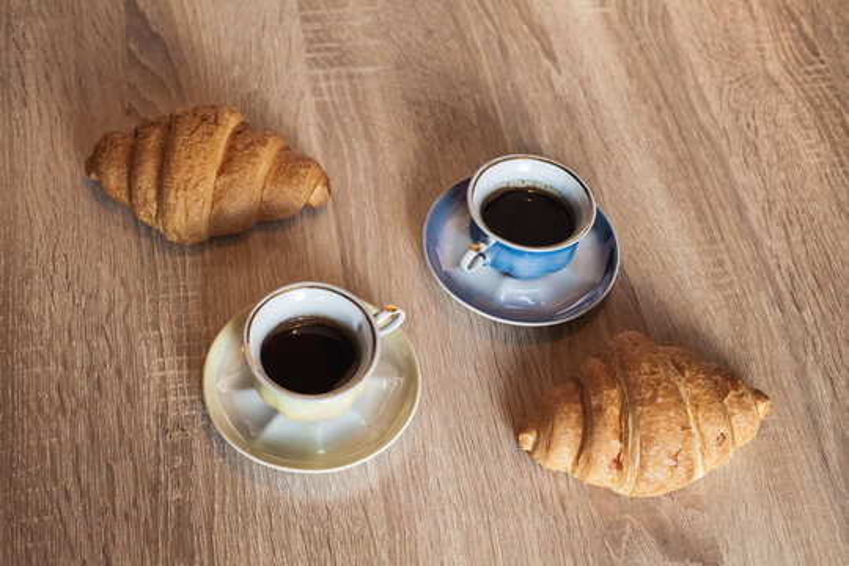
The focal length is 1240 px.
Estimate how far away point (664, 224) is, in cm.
76.5
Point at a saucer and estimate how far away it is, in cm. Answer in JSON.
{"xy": [313, 436], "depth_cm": 64.2}
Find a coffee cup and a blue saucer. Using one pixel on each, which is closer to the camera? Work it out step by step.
Coffee cup: at (334, 316), depth ≈ 64.5 cm
Blue saucer: at (508, 288), depth ≈ 71.1 cm
Comparison: 64.5 < 71.1
Closer: coffee cup
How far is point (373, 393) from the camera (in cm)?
65.9
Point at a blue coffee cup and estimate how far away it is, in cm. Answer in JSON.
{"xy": [513, 250], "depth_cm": 68.1}
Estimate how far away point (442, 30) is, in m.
0.851
